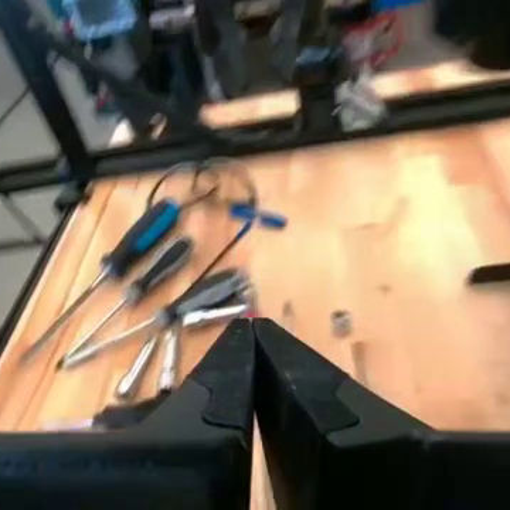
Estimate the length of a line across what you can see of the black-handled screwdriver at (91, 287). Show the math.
Real size ≈ 25.0 cm
Endpoints: (20, 359), (176, 203)
Size in the image = √((176 - 20)² + (359 - 203)²) = 221 px
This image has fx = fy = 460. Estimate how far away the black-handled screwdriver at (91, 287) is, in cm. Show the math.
Depth = focal length × real size / size in the image = 460 × 25.0 / 221 = 52.0 cm
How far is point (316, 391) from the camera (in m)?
0.070
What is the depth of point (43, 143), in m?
2.809
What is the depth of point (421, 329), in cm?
39.2
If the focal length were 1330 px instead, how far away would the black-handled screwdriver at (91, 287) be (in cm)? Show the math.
Depth = focal length × real size / size in the image = 1330 × 25.0 / 221 = 150.5 cm
